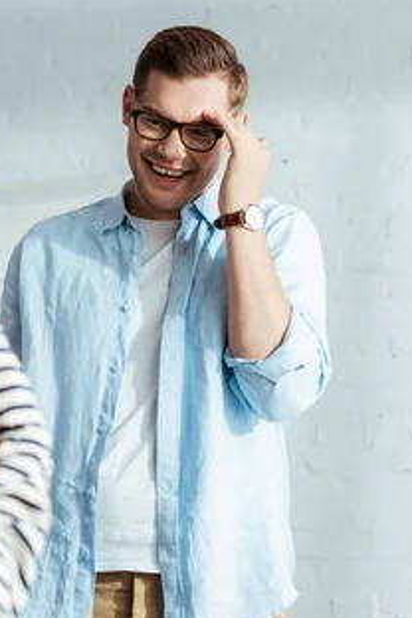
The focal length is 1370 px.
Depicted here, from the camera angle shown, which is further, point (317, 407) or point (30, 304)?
point (317, 407)

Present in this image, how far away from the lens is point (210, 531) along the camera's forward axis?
1965mm

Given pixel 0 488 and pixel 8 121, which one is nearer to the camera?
pixel 0 488

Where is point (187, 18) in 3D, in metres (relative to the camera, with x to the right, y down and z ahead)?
(-0.05, -0.72, 3.43)

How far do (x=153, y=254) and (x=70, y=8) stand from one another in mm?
1516

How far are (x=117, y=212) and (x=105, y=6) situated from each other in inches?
56.3

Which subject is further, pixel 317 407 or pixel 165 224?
pixel 317 407

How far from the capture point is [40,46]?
349cm

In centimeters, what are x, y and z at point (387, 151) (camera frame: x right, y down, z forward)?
(44, -38, 336)

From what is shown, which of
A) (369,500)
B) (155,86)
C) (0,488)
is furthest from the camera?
(369,500)

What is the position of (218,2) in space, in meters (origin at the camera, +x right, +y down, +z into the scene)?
(0.03, -0.76, 3.42)

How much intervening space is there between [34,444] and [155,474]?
76 cm

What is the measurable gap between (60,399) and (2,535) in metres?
0.88

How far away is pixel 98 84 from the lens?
11.4 ft

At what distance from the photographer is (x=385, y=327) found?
11.0 feet

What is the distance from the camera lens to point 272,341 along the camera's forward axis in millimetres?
1948

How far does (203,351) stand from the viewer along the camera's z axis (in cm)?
205

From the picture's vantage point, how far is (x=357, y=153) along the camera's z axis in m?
3.37

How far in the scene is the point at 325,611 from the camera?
332 centimetres

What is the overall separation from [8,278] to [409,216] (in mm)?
1412

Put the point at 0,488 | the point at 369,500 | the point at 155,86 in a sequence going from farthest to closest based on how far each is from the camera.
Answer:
the point at 369,500
the point at 155,86
the point at 0,488

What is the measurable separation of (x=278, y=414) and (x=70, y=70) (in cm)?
173

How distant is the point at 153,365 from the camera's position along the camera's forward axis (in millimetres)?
2071
